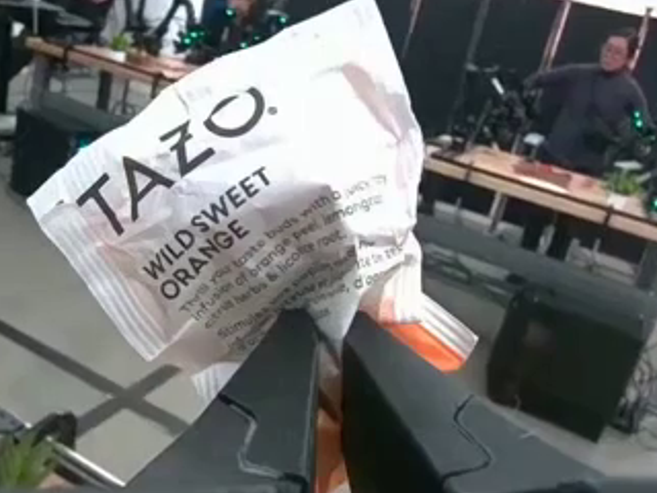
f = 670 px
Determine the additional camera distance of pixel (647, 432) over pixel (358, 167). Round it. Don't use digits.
two hundred eighty-four centimetres
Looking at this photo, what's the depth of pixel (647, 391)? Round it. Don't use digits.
three hundred eighteen centimetres
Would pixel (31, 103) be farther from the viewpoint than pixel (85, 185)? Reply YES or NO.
YES
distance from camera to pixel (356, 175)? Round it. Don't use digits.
ten centimetres
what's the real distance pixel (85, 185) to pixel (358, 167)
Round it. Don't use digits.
four centimetres
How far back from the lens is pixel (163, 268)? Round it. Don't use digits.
ten centimetres
